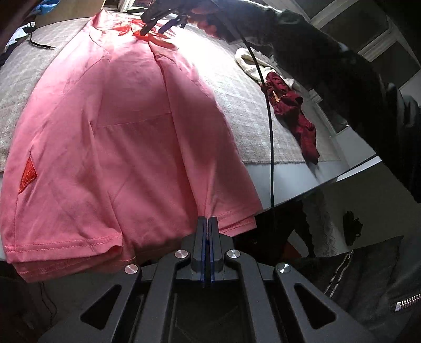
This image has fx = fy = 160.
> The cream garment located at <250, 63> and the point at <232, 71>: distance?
roughly 0.133 metres
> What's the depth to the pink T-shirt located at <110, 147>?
Depth: 0.123 metres.
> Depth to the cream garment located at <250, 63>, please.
Around 0.412 metres.
